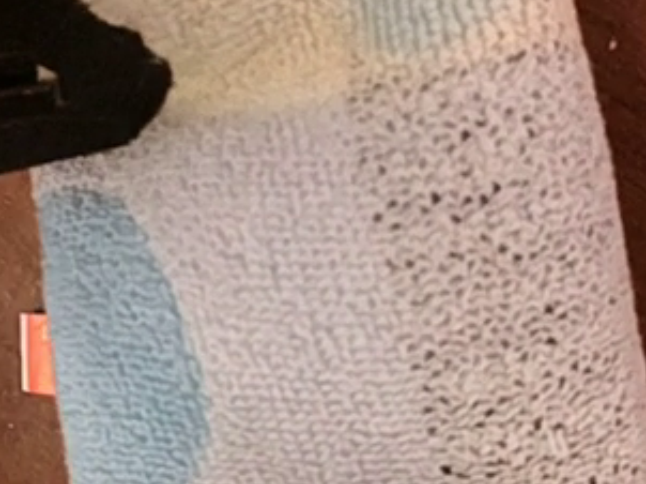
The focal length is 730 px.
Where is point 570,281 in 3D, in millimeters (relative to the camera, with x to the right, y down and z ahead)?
(27, 4, 77)

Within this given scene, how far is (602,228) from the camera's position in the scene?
79 mm

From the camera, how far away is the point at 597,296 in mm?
78

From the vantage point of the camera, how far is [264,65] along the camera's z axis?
0.281ft

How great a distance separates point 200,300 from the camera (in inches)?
3.50

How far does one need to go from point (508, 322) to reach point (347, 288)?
0.060ft

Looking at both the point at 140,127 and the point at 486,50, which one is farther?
the point at 140,127

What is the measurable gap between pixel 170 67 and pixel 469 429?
0.058 meters

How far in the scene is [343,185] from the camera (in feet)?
0.269

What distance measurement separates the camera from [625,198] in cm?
10.5

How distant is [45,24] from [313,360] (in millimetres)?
50

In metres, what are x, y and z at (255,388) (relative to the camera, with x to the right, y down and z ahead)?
(-0.008, 0.018, 0.086)

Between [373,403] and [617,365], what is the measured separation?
0.029 meters

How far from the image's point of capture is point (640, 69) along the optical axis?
10.4cm

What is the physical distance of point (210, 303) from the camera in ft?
0.290

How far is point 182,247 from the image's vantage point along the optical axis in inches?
3.56

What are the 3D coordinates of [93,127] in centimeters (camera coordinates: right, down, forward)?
(-3.1, -1.5, 9.3)

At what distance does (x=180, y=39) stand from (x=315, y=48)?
0.056ft

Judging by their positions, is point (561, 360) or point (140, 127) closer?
point (561, 360)

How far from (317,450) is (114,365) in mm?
30
